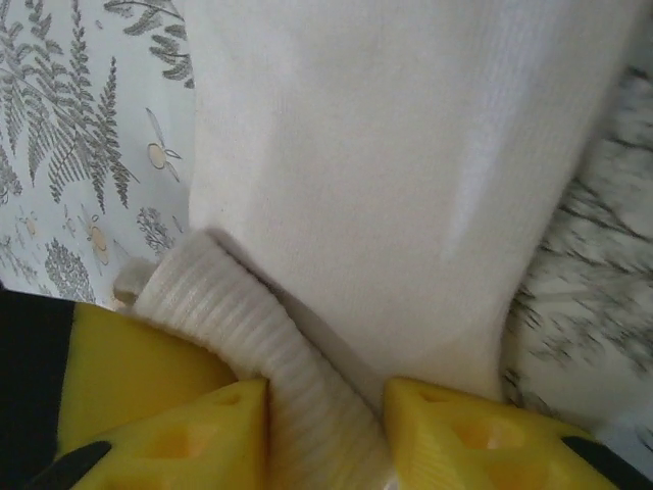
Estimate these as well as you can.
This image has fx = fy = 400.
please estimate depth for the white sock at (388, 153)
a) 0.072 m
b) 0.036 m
a)
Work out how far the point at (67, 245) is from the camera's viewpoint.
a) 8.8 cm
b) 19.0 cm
b)
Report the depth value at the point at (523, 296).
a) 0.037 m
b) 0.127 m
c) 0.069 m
c)
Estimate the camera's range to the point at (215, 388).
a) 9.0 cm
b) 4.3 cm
a)
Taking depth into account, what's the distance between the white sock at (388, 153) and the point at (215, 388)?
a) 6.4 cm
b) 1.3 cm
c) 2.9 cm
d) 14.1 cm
a)
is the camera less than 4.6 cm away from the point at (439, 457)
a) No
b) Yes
a)
